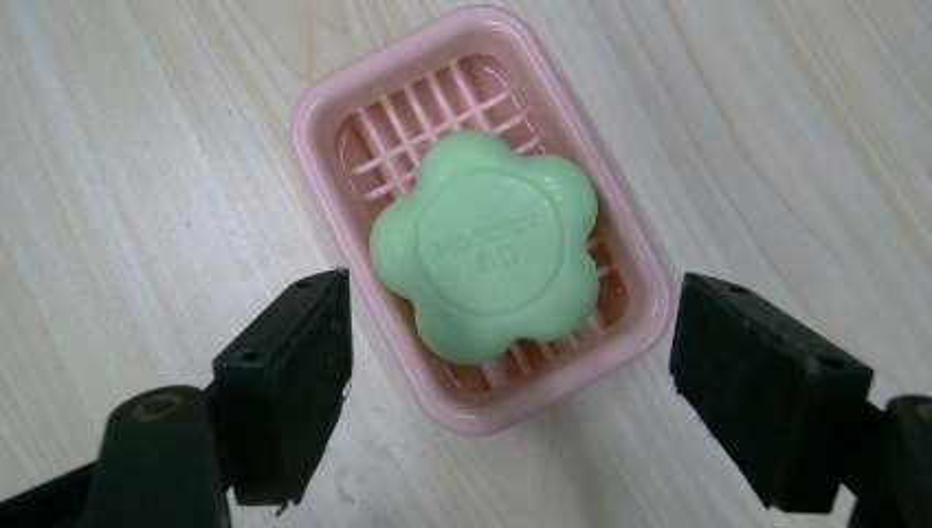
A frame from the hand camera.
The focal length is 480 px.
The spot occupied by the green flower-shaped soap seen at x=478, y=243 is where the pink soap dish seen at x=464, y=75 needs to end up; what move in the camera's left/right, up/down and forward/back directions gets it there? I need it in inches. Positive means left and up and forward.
-0.1, -2.4, -1.6
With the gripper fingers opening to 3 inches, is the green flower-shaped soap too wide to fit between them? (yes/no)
no
